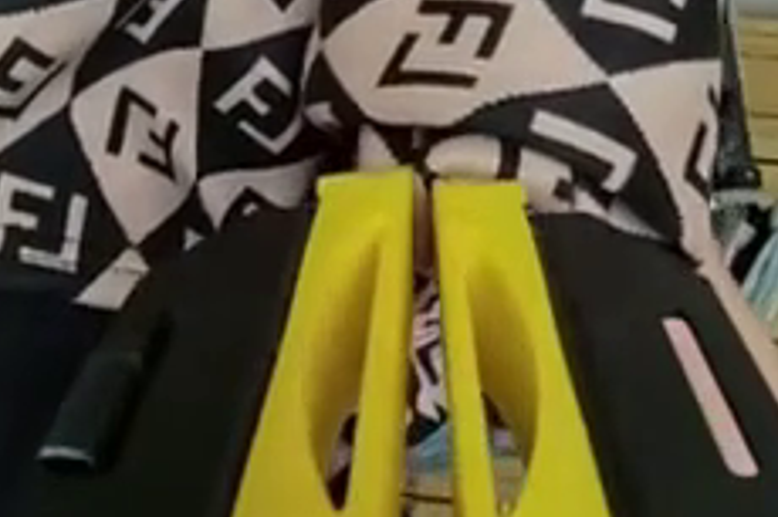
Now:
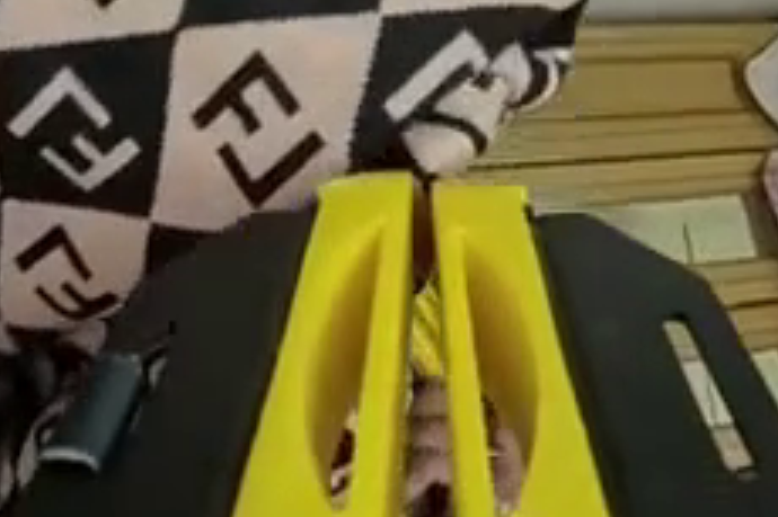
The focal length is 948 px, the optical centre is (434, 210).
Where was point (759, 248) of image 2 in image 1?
out of view
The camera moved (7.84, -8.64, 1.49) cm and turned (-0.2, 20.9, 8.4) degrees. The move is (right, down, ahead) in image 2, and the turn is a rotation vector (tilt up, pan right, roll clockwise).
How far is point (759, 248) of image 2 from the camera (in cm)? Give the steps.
In image 1: out of view, so can't triangulate
Depth ≈ 213.3 cm
